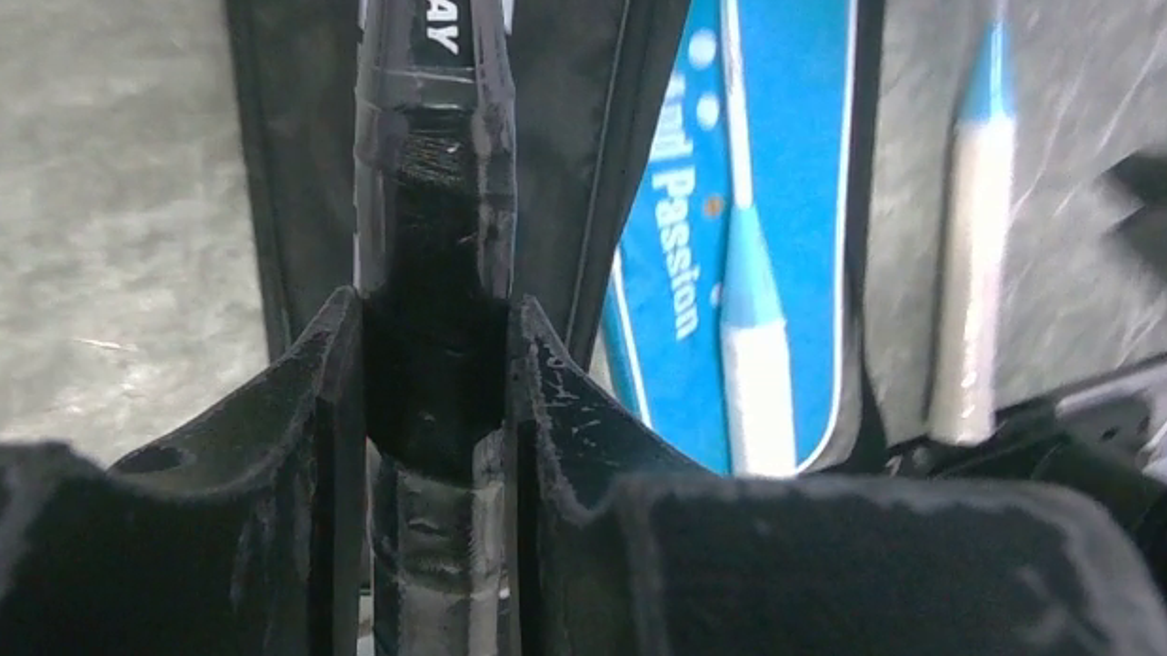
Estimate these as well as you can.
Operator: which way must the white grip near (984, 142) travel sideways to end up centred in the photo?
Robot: left
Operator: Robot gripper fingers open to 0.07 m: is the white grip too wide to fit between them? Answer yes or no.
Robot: no
